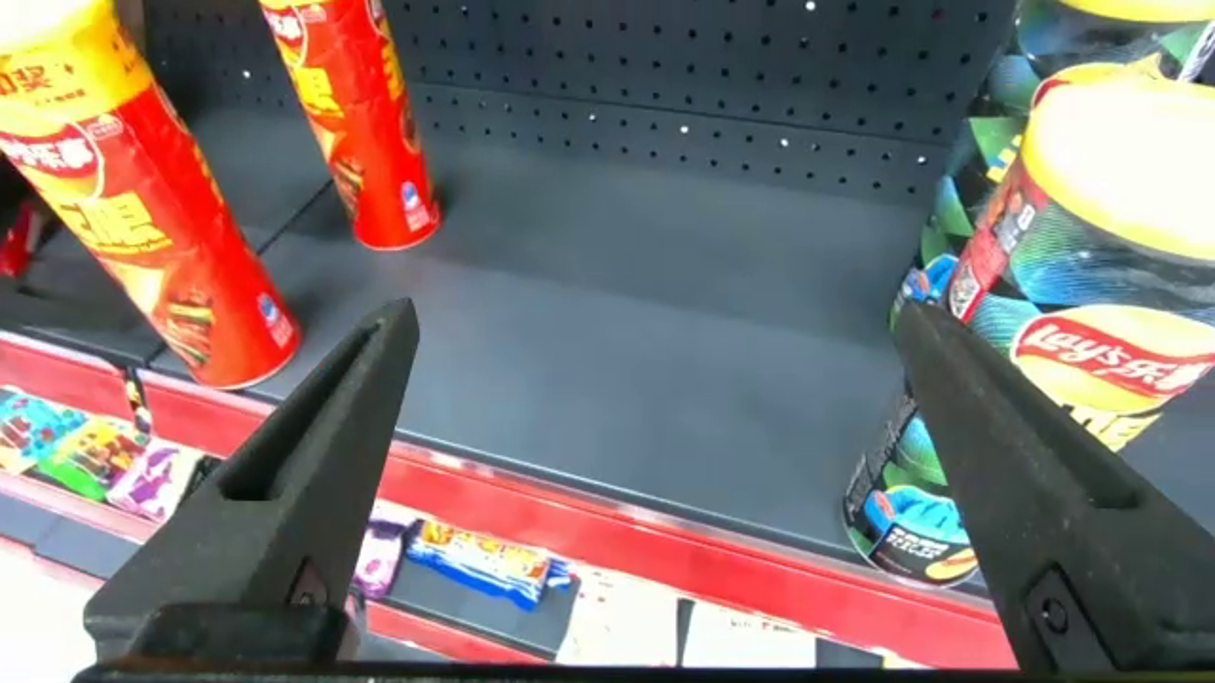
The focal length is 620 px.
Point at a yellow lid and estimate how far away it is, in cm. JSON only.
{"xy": [1121, 133], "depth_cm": 15.5}
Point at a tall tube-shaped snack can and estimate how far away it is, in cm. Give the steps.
Position in the image: (95, 135)
Edges: (73, 228), (200, 153)
Span in the image = √((200 − 73)² + (228 − 153)²) = 147 px
True span ≈ 6.1 cm
Depth = focal length × true span ÷ span in the image = 620 × 6.1 ÷ 147 = 25.7 cm
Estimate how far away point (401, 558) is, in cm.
71.8
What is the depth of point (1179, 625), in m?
0.07
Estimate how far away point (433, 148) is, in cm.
54.7
